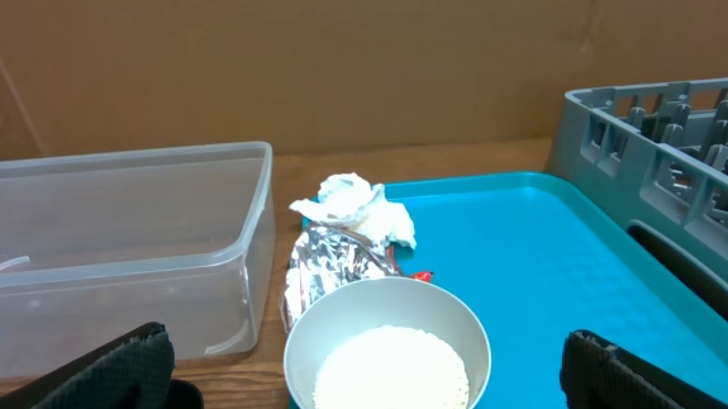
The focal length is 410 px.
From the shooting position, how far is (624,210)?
1.267ft

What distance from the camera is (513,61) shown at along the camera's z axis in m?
0.571

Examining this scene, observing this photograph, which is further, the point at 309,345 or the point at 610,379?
the point at 309,345

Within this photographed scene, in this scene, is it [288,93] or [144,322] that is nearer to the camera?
[144,322]

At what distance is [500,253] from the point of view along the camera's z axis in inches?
15.22

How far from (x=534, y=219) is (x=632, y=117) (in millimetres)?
199

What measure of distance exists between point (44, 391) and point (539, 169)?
561 millimetres

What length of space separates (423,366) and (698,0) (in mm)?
623

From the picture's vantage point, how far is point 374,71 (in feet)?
1.877

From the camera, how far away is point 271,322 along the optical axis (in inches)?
13.11

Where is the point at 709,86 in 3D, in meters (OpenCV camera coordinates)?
(0.419, -0.143, 0.485)

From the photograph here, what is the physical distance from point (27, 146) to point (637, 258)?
0.808 metres

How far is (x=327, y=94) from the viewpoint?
1.922 ft

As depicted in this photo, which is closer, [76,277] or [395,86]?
[76,277]

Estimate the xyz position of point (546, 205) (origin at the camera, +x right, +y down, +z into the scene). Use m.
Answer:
(0.203, 0.001, 0.454)

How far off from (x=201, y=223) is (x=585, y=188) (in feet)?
1.345

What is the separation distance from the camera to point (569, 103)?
465 mm

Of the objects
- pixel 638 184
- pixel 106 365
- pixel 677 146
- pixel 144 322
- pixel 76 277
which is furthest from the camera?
pixel 677 146

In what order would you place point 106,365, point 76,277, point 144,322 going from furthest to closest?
point 144,322 → point 76,277 → point 106,365

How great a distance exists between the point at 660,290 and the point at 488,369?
0.657 feet

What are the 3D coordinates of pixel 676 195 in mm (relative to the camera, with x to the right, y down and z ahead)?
(259, -7, 334)

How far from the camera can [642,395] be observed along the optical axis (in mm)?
68

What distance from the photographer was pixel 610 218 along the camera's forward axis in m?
0.405
